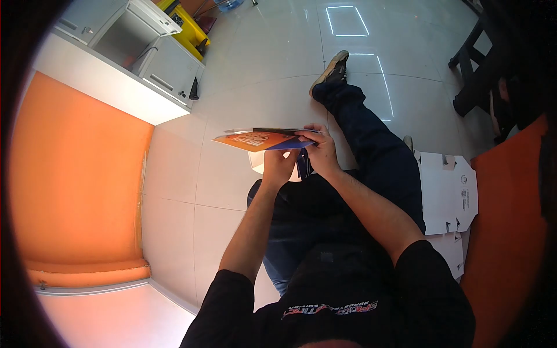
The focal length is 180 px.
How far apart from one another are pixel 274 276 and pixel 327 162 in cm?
34.8

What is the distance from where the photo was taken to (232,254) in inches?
13.35

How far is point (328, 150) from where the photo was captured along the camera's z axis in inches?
15.24

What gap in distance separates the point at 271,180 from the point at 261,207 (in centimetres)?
6.1

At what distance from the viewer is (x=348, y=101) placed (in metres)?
0.51

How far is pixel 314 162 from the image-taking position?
402 millimetres

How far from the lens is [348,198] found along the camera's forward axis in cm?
36.5

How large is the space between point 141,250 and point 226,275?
107.4 centimetres

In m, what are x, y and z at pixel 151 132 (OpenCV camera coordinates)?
(-0.958, -0.319, 1.015)

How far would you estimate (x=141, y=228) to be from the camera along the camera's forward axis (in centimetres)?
90.5

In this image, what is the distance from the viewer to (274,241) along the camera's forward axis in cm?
45.4

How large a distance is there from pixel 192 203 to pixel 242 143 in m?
0.57

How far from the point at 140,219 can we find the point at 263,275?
1012mm

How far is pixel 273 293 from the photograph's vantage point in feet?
1.47

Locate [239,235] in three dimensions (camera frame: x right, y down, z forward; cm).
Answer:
(-9.2, 12.7, 35.9)

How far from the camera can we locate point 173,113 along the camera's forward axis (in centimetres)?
216.2

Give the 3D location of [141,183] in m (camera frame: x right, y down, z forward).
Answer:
(-0.970, 0.054, 0.948)
